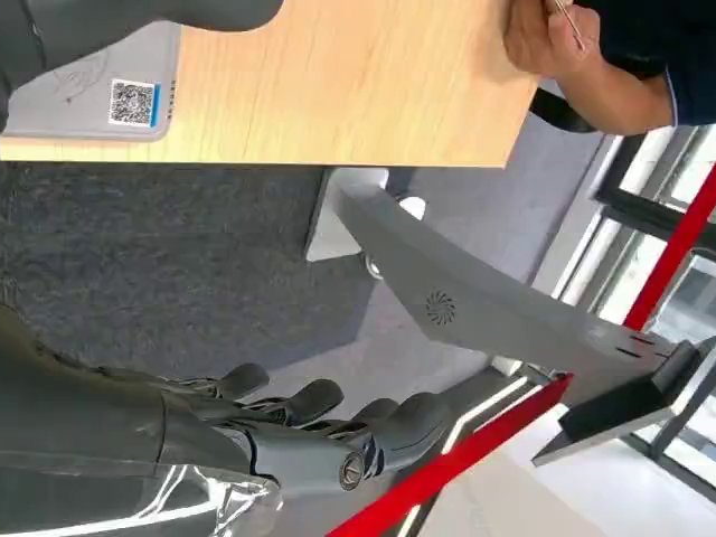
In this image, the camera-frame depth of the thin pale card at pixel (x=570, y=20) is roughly 0.46 m.
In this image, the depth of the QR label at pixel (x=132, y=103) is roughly 0.24 m.
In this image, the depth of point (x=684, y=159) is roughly 3.66 m.
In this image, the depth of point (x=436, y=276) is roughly 1.33 m.
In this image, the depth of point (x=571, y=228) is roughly 3.32 m.
